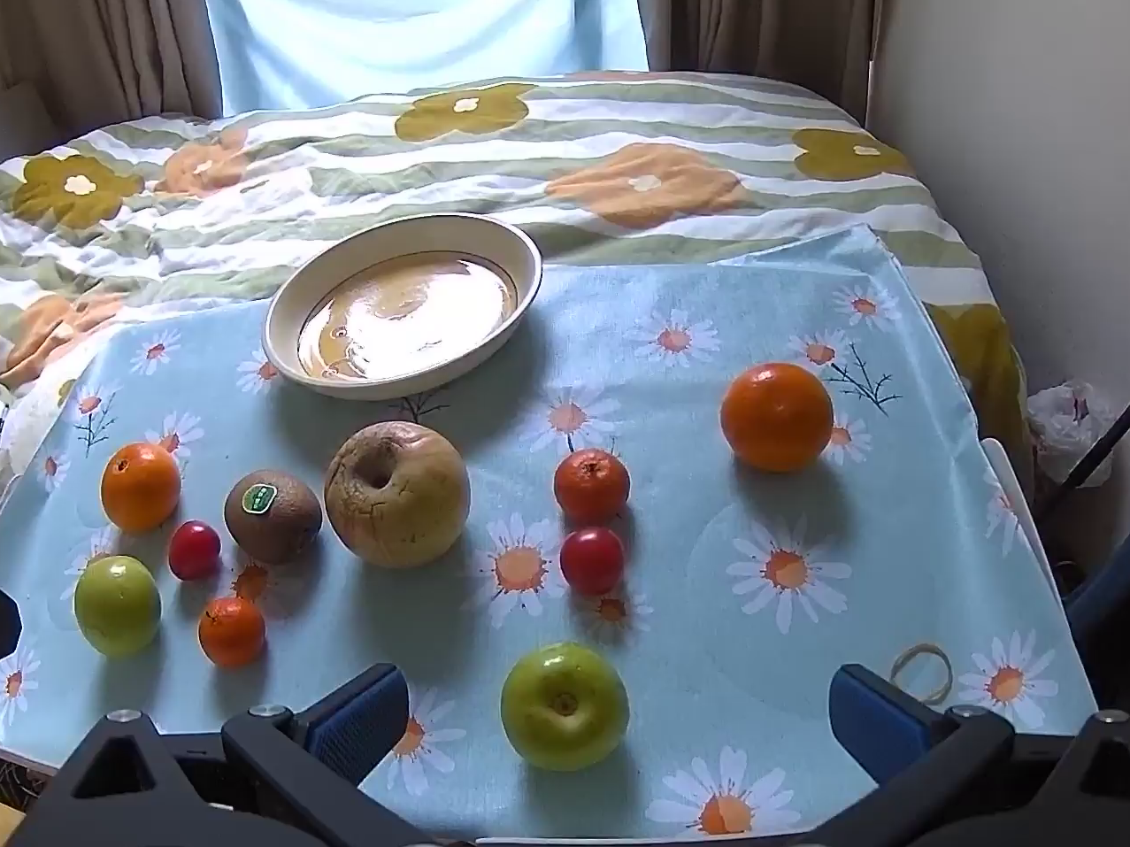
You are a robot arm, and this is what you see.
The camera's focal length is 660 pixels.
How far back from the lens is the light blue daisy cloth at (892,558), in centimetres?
32.3 cm

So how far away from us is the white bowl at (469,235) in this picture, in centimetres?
46.2 cm

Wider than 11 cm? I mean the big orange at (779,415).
no

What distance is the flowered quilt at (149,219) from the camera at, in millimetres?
924 mm

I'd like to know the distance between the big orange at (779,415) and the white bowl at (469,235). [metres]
0.288 m

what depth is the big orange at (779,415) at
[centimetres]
32.4 cm

